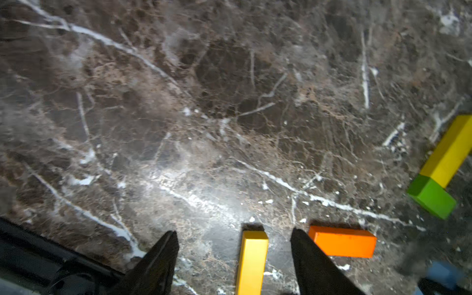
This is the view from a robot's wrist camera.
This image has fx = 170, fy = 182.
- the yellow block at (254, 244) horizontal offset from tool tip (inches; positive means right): 1.0
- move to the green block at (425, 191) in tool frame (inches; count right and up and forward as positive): (9.9, -2.4, 4.1)
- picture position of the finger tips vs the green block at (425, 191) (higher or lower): lower
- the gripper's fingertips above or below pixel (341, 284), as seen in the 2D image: above
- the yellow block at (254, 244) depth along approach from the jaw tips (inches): 2.4
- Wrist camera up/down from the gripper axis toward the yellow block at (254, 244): down
